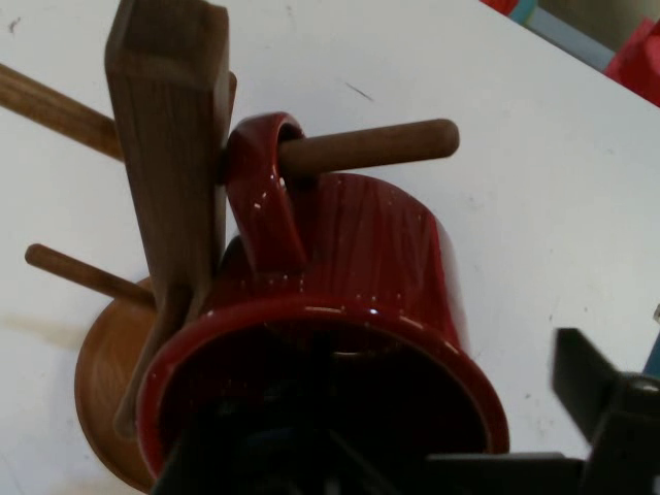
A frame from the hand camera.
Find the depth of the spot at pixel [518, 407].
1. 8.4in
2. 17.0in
2
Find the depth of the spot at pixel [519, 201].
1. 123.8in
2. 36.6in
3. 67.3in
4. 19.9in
4
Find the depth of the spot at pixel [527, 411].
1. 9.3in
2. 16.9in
2
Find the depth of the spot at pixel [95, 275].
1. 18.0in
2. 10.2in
2
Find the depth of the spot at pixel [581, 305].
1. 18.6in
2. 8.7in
1
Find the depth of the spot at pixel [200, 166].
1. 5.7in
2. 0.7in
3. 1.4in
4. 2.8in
1
